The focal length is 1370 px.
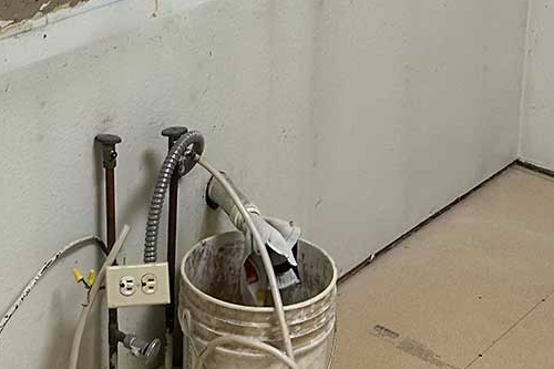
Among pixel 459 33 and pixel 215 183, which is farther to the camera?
pixel 459 33

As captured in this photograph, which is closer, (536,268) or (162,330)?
(162,330)

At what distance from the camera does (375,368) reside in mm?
3182

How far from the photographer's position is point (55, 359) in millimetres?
2654

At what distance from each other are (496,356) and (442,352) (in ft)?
0.42

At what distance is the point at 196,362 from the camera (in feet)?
8.78

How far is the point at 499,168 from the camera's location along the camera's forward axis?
4172 mm

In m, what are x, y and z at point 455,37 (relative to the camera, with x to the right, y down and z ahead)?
(0.49, -0.40, 3.72)

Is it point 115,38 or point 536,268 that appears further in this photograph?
point 536,268

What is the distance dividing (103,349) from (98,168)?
0.39 m

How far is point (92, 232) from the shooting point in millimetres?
2642

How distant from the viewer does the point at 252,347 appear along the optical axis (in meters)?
2.58

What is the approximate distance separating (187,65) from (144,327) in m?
0.55

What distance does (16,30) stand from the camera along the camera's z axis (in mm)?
2342

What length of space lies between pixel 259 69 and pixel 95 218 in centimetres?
56

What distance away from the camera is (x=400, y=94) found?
355 cm

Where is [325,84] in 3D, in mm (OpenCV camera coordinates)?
(114, -235, 3223)

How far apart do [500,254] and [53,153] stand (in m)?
1.61

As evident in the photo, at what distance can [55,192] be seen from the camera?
2524 mm

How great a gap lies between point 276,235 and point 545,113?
1.65 m

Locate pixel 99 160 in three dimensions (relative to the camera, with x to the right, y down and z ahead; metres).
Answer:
(-0.34, -0.05, 2.60)
